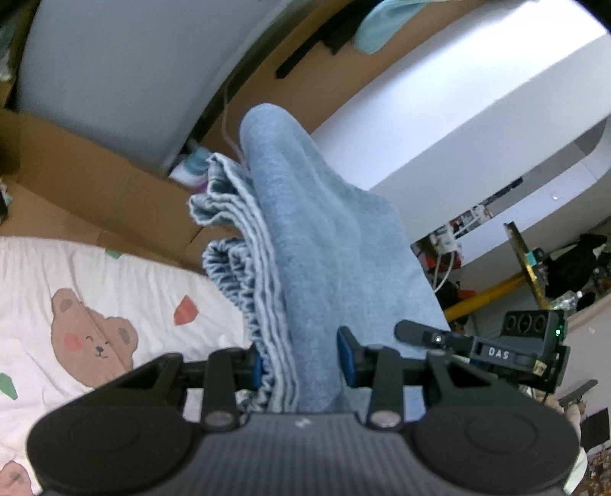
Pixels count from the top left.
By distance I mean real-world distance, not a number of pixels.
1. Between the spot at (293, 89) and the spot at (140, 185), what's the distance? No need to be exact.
About 417 mm
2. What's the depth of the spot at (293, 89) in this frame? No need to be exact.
About 588 mm
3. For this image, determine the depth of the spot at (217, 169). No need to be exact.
About 136 mm
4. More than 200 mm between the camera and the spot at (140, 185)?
Yes
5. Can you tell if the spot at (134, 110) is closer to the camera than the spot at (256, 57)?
Yes
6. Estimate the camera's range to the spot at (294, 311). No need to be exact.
About 119 mm
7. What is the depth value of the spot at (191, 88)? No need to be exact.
About 353 mm
